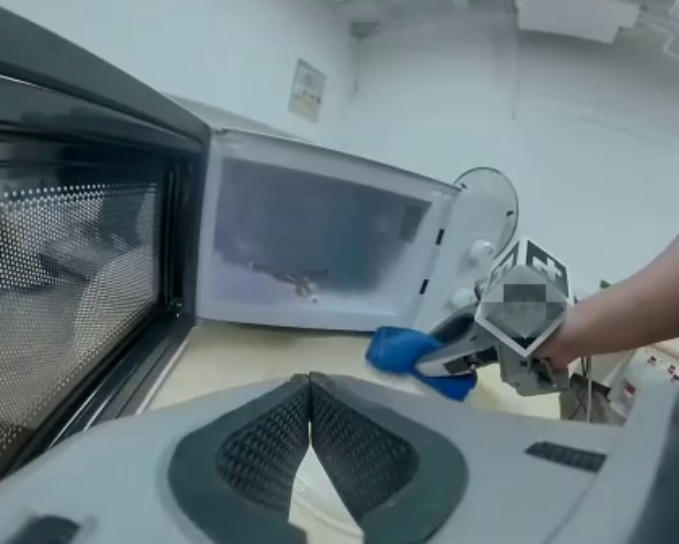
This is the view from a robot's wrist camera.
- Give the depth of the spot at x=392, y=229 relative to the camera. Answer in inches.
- approx. 14.0 in
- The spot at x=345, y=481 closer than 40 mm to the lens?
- no
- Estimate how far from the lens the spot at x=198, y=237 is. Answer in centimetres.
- approx. 23.9 cm
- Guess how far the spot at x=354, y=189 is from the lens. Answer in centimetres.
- approx. 29.6 cm
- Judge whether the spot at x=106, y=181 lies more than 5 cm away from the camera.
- yes
